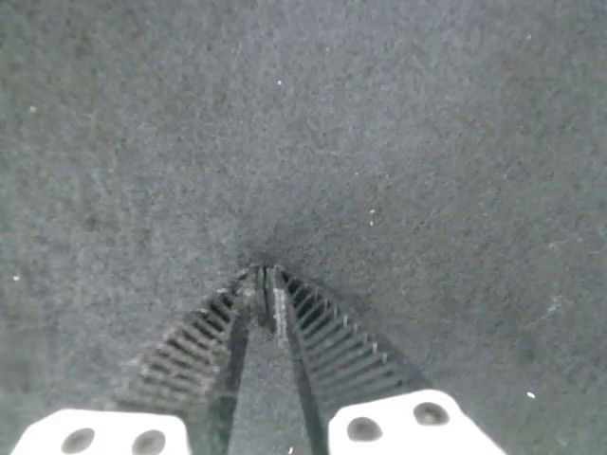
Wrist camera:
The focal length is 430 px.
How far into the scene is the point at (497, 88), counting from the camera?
approx. 111 mm

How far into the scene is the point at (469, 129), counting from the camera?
approx. 114 mm

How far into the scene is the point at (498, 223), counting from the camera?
approx. 121 mm

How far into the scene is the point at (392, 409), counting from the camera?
approx. 72 mm

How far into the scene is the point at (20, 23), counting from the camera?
approx. 101 mm

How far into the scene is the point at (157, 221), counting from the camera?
approx. 115 mm

